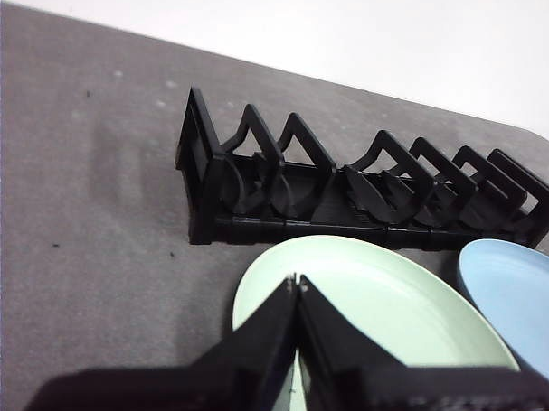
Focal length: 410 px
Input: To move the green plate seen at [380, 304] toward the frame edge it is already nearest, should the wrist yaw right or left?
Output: left
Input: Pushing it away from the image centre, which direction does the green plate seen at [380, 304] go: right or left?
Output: right
